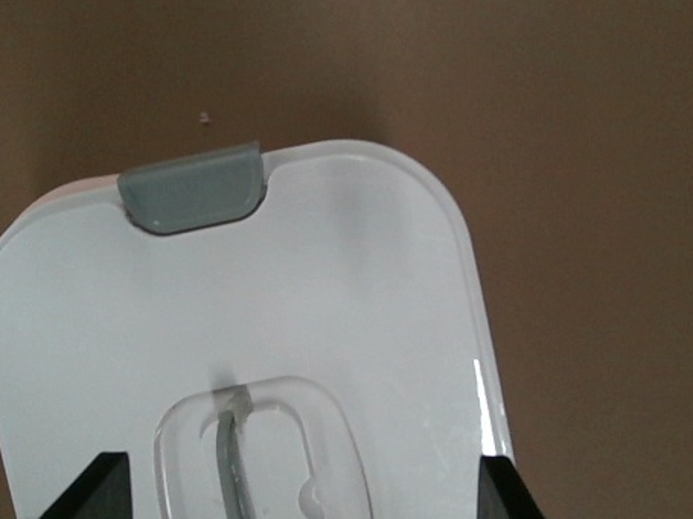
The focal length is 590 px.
**Estimate the straight-line distance from the gripper tips to the white lid at (x=306, y=289). Answer in cm.**
about 11.5 centimeters

**For alignment with the grey clips at (x=191, y=186), how should the TCP move sideways and vertically in the tool frame in cm?**
5.6 centimeters to the left, then 8.8 centimeters up

**Given the gripper's current pointing direction, how far ahead of the fingertips is the grey clips at (x=191, y=186) in cm?**
about 10.3 centimeters

